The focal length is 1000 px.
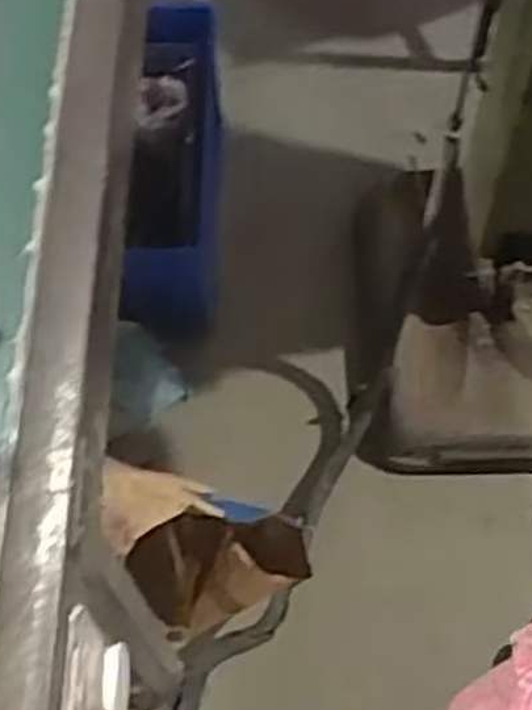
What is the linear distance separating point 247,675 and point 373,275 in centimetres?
62.5

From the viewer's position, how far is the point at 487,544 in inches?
57.64

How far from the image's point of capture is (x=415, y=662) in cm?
136.7

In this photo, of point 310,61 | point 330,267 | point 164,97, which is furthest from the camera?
point 310,61

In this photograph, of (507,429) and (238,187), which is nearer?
(507,429)

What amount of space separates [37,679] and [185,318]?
3.418ft

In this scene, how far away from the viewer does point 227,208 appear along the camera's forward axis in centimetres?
177.0

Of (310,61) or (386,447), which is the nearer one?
(386,447)

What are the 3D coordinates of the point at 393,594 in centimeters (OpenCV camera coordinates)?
(18.1, 34.0, 140.5)

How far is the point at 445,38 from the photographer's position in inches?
77.45

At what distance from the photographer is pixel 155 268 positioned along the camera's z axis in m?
1.487

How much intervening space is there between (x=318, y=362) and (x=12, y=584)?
1.027 metres

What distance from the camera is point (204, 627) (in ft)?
3.944

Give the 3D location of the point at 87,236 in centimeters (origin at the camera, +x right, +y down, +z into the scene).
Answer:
(-14.1, -9.5, 80.7)

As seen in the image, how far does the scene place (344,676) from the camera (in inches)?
53.31

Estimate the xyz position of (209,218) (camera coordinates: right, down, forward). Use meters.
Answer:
(-0.097, -0.236, 1.750)

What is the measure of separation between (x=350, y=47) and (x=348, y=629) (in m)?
1.198

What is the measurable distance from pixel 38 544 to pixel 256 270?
3.671ft

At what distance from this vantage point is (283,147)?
6.076ft

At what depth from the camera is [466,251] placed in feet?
4.931

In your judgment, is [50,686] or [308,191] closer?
[50,686]

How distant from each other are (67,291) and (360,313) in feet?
2.744

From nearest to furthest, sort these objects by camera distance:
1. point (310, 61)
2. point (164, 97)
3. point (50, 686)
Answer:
point (50, 686), point (164, 97), point (310, 61)
